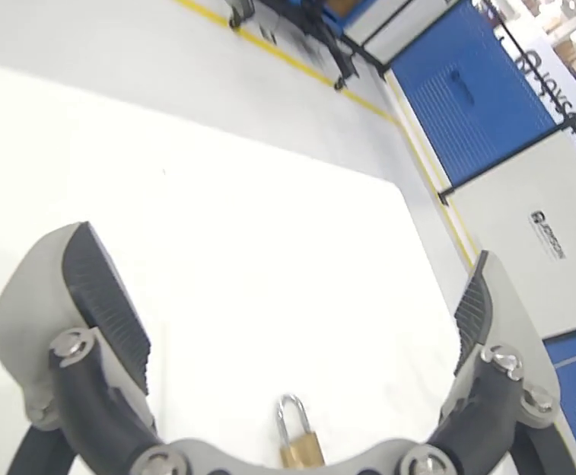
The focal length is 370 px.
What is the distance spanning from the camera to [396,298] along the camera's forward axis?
0.603 meters

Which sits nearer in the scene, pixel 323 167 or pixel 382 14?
pixel 323 167

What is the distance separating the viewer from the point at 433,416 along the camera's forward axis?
1.768 ft

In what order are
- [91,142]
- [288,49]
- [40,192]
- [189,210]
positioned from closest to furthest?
[40,192] → [91,142] → [189,210] → [288,49]

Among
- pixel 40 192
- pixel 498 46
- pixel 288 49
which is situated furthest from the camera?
pixel 498 46

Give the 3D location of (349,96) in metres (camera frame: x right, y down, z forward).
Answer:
(0.454, -1.039, 2.651)

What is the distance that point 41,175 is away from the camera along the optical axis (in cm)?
29.2

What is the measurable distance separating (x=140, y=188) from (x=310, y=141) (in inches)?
70.08

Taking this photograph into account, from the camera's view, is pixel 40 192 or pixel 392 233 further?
pixel 392 233

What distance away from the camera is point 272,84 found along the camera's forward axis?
2.023 meters

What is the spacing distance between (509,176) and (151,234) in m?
3.051

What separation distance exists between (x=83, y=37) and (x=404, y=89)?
2.752 metres

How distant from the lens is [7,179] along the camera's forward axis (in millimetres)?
273

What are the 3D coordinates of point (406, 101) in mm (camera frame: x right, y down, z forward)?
(1086, -1243, 3268)

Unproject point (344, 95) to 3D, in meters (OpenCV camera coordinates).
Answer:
(0.409, -1.032, 2.620)

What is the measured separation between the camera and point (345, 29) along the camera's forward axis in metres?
2.821

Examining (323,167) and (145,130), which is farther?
(323,167)

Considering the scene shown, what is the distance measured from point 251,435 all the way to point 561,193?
297.7cm

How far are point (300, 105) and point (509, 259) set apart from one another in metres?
2.029

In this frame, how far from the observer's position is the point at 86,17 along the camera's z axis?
4.379 feet

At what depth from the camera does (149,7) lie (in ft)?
5.217

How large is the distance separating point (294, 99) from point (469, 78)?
67.54 inches

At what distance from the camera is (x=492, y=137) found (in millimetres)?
2785
